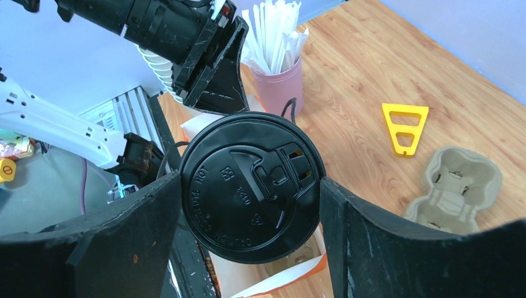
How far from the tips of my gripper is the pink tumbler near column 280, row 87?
16.4 in
